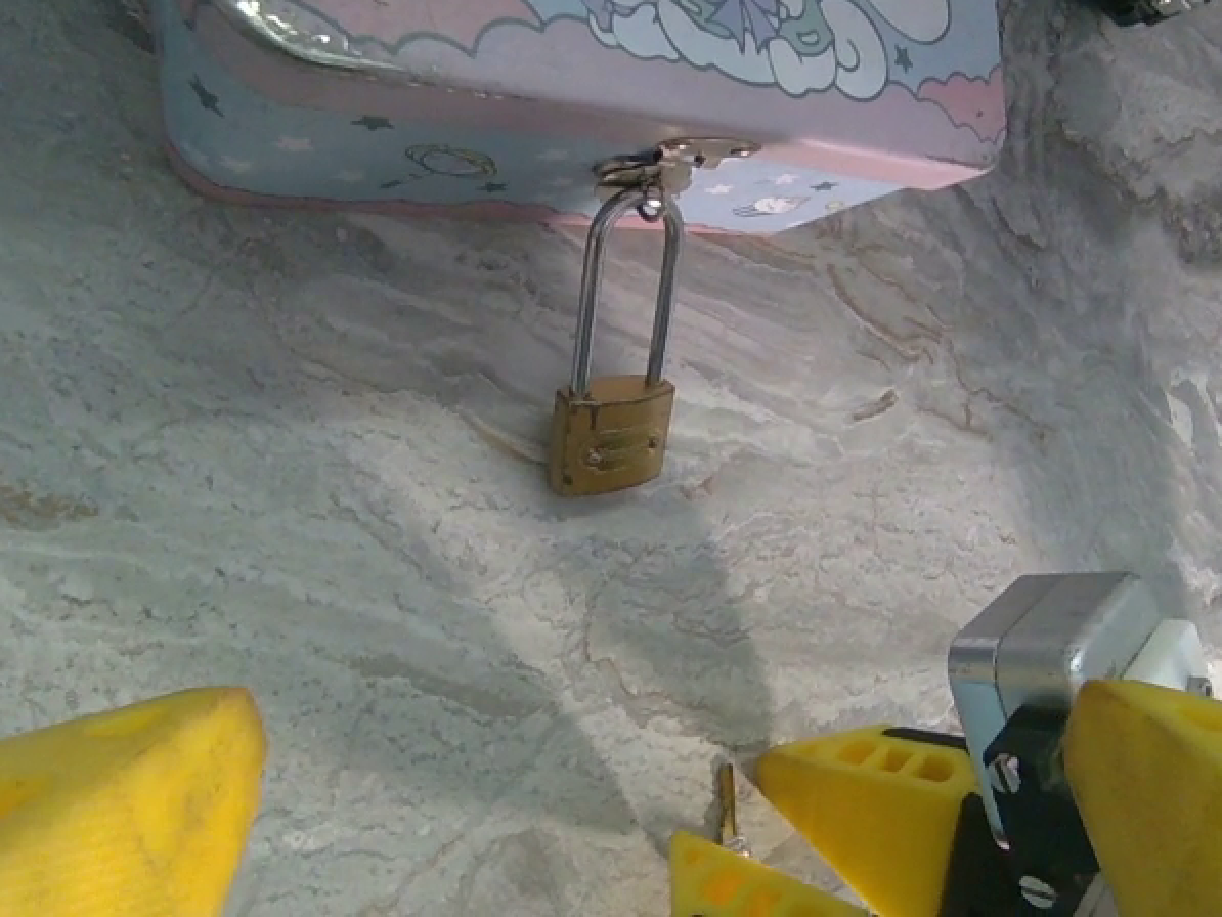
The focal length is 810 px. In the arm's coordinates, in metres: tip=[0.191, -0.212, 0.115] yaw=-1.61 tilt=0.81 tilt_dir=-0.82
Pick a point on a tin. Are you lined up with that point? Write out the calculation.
Tin: pixel (394, 129)
Spot straight below the gripper: (382, 623)
Error right in the picture ≈ -0.016 m
Error up in the picture ≈ 0.087 m
Picture right, in the arm's axes = (cos(yaw), sin(yaw)) = (cos(-1.61), sin(-1.61)) = (-0.039, -0.999)
Picture up, in the arm's axes = (-sin(yaw), cos(yaw)) = (0.999, -0.039)
Move = error right × picture right + error up × picture up = -0.016 × (-0.039, -0.999) + 0.087 × (0.999, -0.039) = (0.088, 0.013) m
Target = tip + move = (0.191, -0.212) + (0.088, 0.013) = (0.279, -0.199) m
Distance to move = √(0.088² + 0.013²) = 0.089 m
Lined up (within 0.02 m)? 0.089 ≥ 0.02, so no
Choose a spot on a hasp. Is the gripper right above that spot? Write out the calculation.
Hasp: pixel (670, 156)
Spot straight below the gripper: (382, 623)
Error right in the picture ≈ 0.034 m
Error up in the picture ≈ 0.092 m
Picture right, in the arm's axes = (cos(yaw), sin(yaw)) = (cos(-1.61), sin(-1.61)) = (-0.039, -0.999)
Picture up, in the arm's axes = (-sin(yaw), cos(yaw)) = (0.999, -0.039)
Move = error right × picture right + error up × picture up = 0.034 × (-0.039, -0.999) + 0.092 × (0.999, -0.039) = (0.091, -0.038) m
Target = tip + move = (0.191, -0.212) + (0.091, -0.038) = (0.282, -0.250) m
Distance to move = √(0.091² + (-0.038)²) = 0.099 m
Lined up (within 0.02 m)? 0.099 ≥ 0.02, so no
